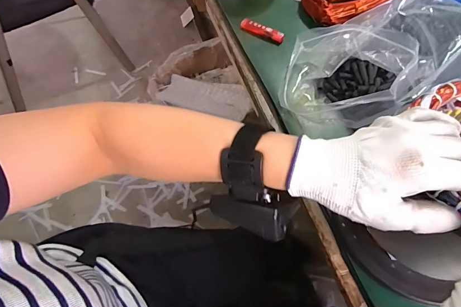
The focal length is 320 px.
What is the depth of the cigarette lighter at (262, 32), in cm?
58.8
